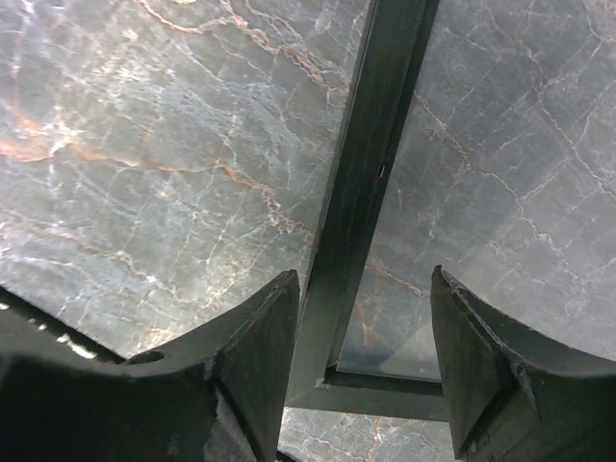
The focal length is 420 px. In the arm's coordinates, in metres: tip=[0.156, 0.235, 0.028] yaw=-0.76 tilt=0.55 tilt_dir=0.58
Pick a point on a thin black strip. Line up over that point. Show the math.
Thin black strip: pixel (346, 194)
Spot straight below the gripper: (358, 258)
Gap right in the image ≈ -0.005 m
Gap up in the image ≈ 0.027 m
Image right, in the arm's axes = (cos(yaw), sin(yaw)) = (cos(-0.76), sin(-0.76)) = (0.725, -0.689)
Image up, in the arm's axes = (-sin(yaw), cos(yaw)) = (0.689, 0.725)
Move = gap right × image right + gap up × image up = -0.005 × (0.725, -0.689) + 0.027 × (0.689, 0.725) = (0.015, 0.023) m
Target = tip + move = (0.156, 0.235) + (0.015, 0.023) = (0.171, 0.258) m
Length of the move = √(0.015² + 0.023²) = 0.027 m
Already lined up (within 0.02 m)? 0.027 ≥ 0.02, so no
